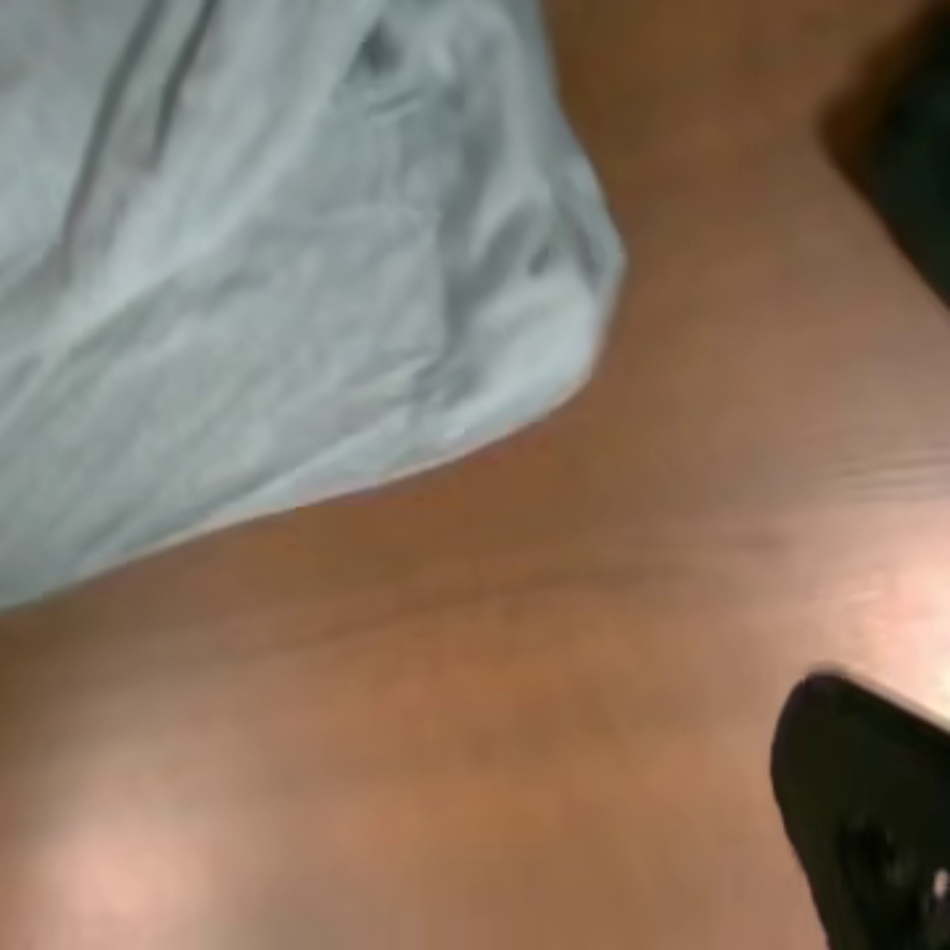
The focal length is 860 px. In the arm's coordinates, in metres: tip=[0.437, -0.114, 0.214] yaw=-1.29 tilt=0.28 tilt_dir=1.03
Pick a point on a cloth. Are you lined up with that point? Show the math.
Cloth: at (48, 281)
Going straight down, the gripper lands at: (494, 436)
Error right in the picture ≈ -0.167 m
Error up in the picture ≈ 0.053 m
Picture right, in the arm's axes = (cos(yaw), sin(yaw)) = (cos(-1.29), sin(-1.29)) = (0.277, -0.961)
Picture up, in the arm's axes = (-sin(yaw), cos(yaw)) = (0.961, 0.277)
Move = error right × picture right + error up × picture up = -0.167 × (0.277, -0.961) + 0.053 × (0.961, 0.277) = (0.005, 0.175) m
Target = tip + move = (0.437, -0.114) + (0.005, 0.175) = (0.442, 0.061) m
Distance to move = √(0.005² + 0.175²) = 0.175 m
Lined up (within 0.02 m)? 0.175 ≥ 0.02, so no
